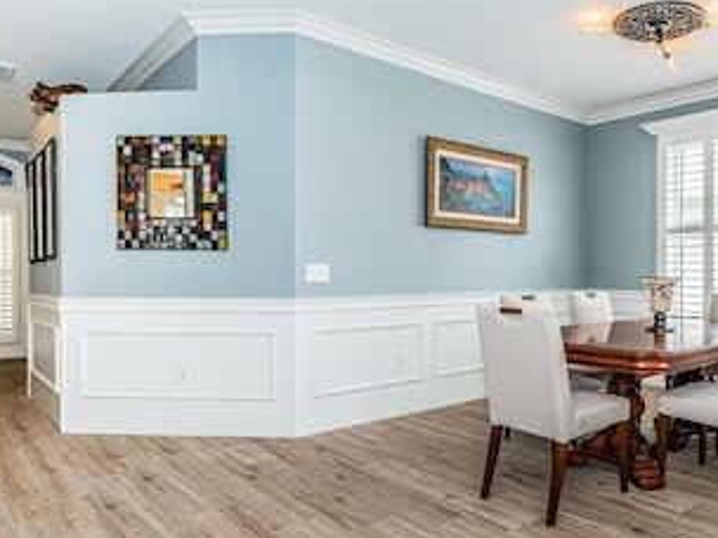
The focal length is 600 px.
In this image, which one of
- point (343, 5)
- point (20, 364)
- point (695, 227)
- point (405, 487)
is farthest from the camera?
point (20, 364)

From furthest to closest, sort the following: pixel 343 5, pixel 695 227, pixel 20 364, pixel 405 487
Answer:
pixel 20 364 → pixel 695 227 → pixel 343 5 → pixel 405 487

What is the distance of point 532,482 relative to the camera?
279cm

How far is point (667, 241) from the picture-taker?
190 inches

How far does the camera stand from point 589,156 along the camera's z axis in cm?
565

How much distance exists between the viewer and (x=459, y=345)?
15.6ft

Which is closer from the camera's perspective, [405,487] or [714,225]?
[405,487]

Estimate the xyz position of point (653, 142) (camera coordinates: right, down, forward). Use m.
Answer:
(2.68, -1.16, 5.04)

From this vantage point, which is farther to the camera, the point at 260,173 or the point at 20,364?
the point at 20,364

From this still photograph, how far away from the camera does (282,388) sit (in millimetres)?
3993

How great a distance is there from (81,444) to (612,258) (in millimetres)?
4419

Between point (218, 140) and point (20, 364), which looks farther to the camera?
point (20, 364)

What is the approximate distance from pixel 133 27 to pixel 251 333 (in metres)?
2.16

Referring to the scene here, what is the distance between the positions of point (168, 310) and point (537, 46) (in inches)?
120

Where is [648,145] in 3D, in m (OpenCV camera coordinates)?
(2.66, -1.14, 5.09)

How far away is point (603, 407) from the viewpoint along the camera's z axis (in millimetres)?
2460

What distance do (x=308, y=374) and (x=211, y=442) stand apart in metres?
0.69

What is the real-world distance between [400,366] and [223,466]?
1.46 metres

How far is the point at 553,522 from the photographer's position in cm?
227

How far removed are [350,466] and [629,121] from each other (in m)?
4.07

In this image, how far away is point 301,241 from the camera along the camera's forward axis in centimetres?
405

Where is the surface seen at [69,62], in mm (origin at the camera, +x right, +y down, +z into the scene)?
(-2037, -1516, 5274)

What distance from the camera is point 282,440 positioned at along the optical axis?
3878 millimetres
